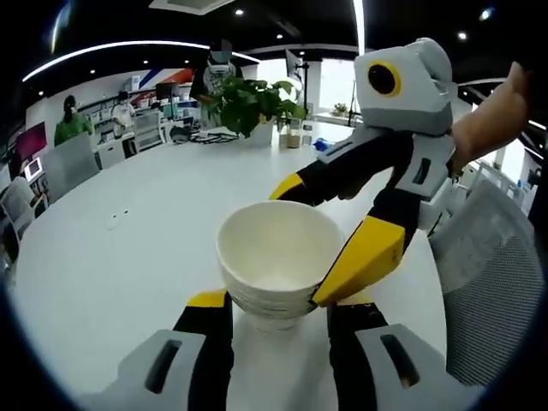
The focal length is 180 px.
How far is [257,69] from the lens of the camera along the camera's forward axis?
15.626 feet

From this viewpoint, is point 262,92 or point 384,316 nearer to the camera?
point 384,316

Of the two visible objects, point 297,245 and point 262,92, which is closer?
point 297,245

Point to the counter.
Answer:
(111, 257)

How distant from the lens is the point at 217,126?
4.102 feet

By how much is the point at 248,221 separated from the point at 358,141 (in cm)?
10.7

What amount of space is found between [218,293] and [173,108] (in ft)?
13.515

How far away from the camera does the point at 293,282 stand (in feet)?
0.346

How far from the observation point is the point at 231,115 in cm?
61.2

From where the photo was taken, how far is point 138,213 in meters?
0.295

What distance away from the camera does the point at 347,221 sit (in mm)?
300

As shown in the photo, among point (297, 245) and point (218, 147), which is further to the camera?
point (218, 147)

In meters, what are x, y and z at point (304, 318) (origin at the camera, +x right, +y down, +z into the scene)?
(0.026, 0.116, 0.157)

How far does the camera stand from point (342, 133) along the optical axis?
118.3cm

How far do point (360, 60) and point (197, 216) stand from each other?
0.319m

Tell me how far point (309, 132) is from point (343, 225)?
560 mm

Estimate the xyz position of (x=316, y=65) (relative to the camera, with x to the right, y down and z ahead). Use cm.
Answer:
(117.0, -431.0, 429.0)

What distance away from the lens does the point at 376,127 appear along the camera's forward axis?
12.5cm
